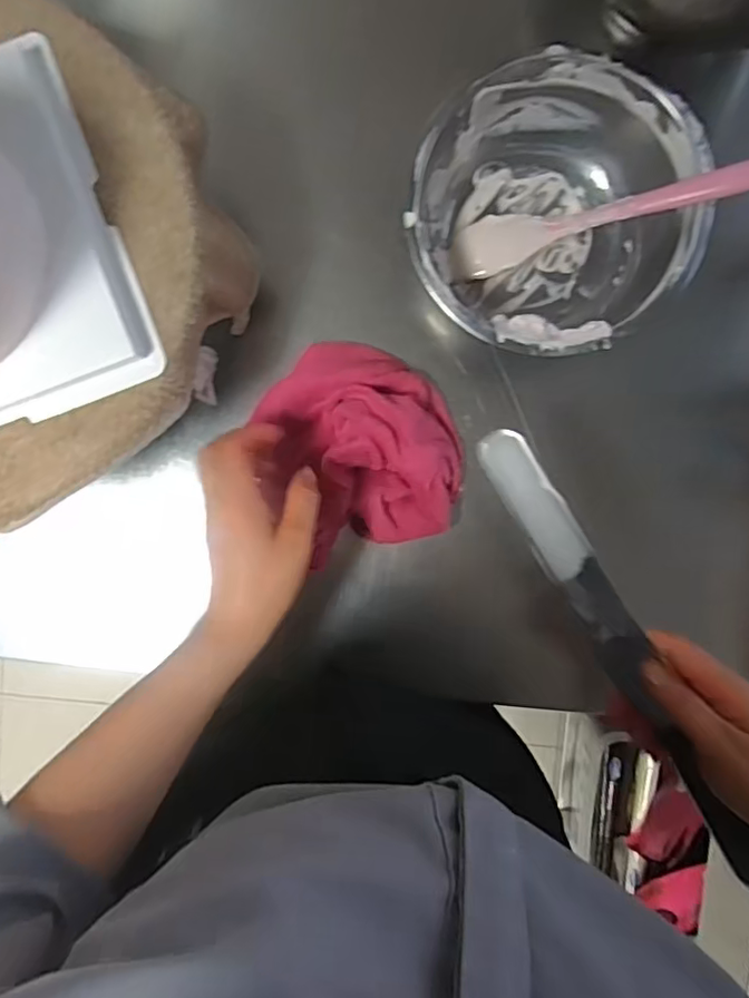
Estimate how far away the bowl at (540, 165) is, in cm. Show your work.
Edges: (401, 217), (713, 215)
Physical size ≈ 20.8 cm
Size in the image = √((713 - 401)² + (217 - 215)²) = 312 px
Focal length ≈ 640 px
Depth = focal length × physical size / size in the image = 640 × 20.8 / 312 = 42.7 cm
